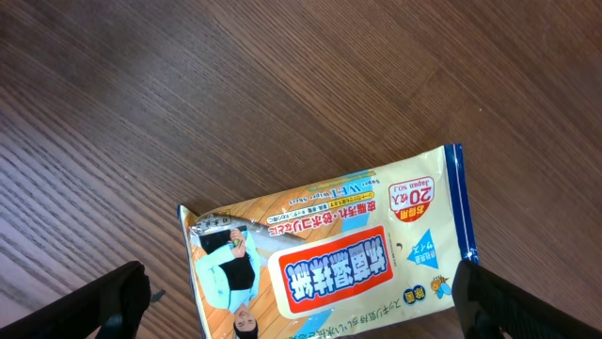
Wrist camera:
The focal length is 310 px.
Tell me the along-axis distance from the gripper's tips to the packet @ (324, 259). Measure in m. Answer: 0.094 m from the fingertips.
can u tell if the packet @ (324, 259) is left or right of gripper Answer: My answer: right.
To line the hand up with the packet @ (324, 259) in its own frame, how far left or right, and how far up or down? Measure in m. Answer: Shift 0.017 m to the right and 0.078 m down.
